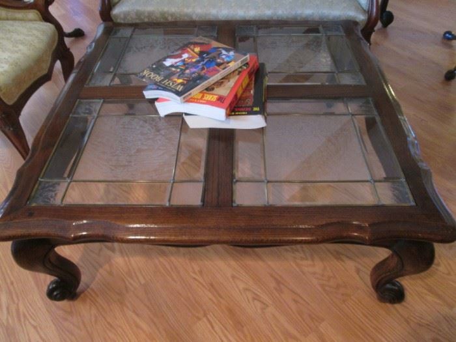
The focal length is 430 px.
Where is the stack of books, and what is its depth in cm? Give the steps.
Pixel: (209, 85)
Edges: (140, 72), (264, 97)
Apparent span = √((264 - 140)² + (97 - 72)²) = 126 px
Actual span ≈ 34.1 cm
Depth = focal length × actual span / apparent span = 430 × 34.1 / 126 = 116.4 cm
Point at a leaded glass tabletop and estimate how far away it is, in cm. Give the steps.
Pixel: (260, 158)
Edges: (59, 137), (380, 127)
Apparent span = √((380 - 59)² + (137 - 127)²) = 321 px
Actual span ≈ 84.5 cm
Depth = focal length × actual span / apparent span = 430 × 84.5 / 321 = 113.2 cm
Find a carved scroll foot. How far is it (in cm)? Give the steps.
Pixel: (48, 266)
Edges: (17, 240), (75, 290)
Apparent span = √((75 - 17)² + (290 - 240)²) = 77 px
Actual span ≈ 20.9 cm
Depth = focal length × actual span / apparent span = 430 × 20.9 / 77 = 116.7 cm
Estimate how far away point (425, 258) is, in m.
1.037
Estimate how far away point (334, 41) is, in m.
1.442
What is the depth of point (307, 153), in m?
1.116
